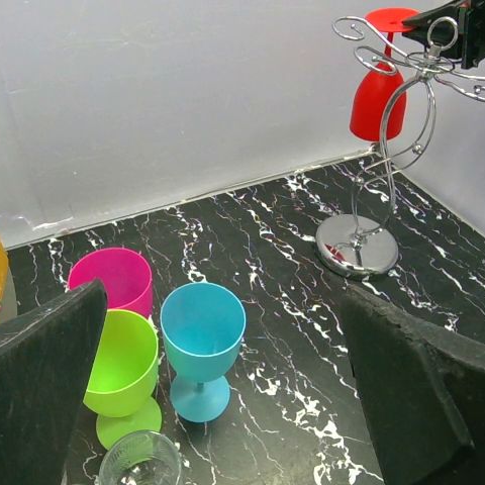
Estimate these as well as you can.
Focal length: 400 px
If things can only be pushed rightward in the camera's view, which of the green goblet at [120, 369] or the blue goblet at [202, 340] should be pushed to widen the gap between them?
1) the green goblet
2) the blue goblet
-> 2) the blue goblet
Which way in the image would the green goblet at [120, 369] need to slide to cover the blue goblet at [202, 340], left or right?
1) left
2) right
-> 2) right
